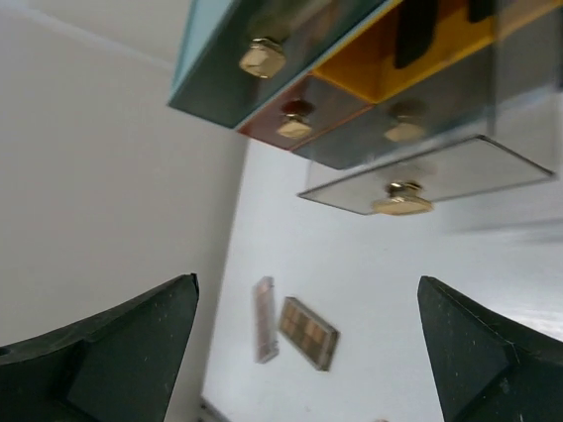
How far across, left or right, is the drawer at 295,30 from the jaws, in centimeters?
The side offset from the fingertips to the drawer at 295,30 works out to 1.4 centimeters left.

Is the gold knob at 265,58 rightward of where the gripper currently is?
No.

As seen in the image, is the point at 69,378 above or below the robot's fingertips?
The point at 69,378 appears below the robot's fingertips in the image.

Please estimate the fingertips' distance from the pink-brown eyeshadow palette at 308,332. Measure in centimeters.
From the end effector fingertips to the pink-brown eyeshadow palette at 308,332 it is 36.9 centimeters.

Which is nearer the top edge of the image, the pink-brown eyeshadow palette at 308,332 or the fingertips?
The fingertips are nearer the top of the image than the pink-brown eyeshadow palette at 308,332.

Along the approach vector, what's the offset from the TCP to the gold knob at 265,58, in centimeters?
Along where the gripper points, the separation between its tips and the gold knob at 265,58 is 20.4 centimeters.

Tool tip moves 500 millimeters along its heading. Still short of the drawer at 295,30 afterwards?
No.

